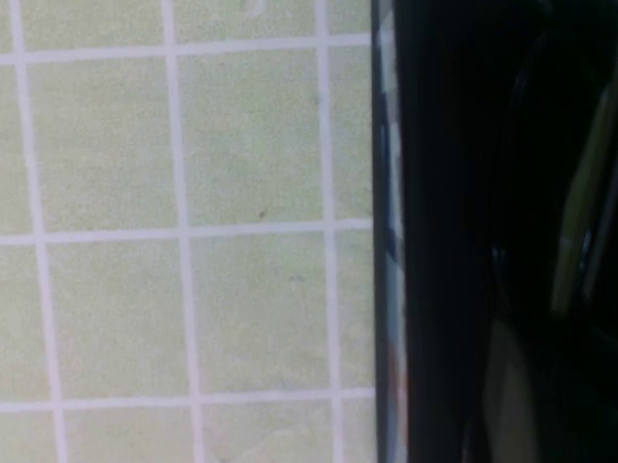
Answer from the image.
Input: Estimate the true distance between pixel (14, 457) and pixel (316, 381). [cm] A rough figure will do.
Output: 9 centimeters
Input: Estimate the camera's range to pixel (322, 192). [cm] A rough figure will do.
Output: 18 centimeters
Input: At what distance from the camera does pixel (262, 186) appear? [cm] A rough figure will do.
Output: 18 centimeters
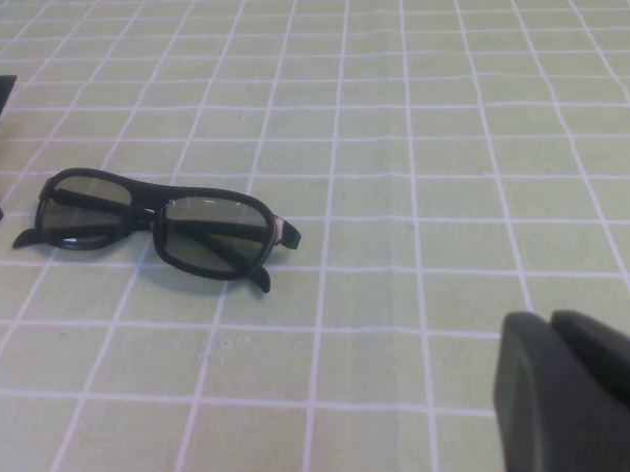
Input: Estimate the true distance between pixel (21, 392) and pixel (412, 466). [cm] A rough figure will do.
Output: 17 centimeters
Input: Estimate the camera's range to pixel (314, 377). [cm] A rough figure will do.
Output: 27 centimeters
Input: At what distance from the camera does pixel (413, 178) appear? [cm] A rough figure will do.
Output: 37 centimeters
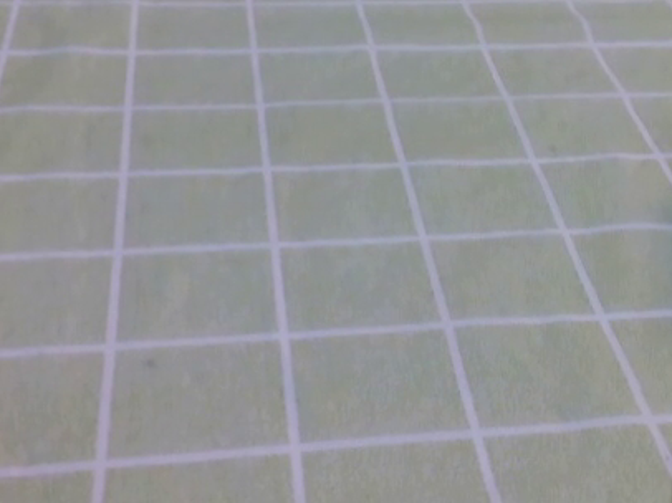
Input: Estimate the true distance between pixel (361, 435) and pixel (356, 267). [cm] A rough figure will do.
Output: 7 centimeters
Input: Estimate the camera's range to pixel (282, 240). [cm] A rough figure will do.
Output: 32 centimeters
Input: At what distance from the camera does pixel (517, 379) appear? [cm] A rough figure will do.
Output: 28 centimeters
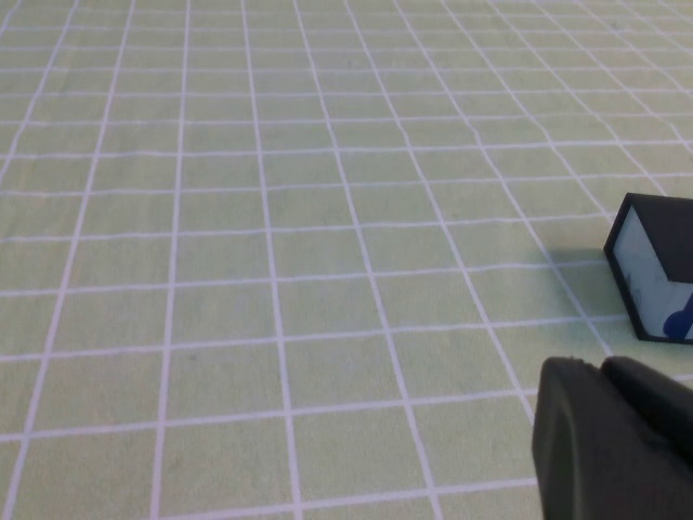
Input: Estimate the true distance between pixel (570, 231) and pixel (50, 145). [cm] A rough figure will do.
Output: 31 centimeters
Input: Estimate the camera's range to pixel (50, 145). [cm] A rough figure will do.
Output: 40 centimeters
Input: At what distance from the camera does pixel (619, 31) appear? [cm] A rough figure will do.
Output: 61 centimeters
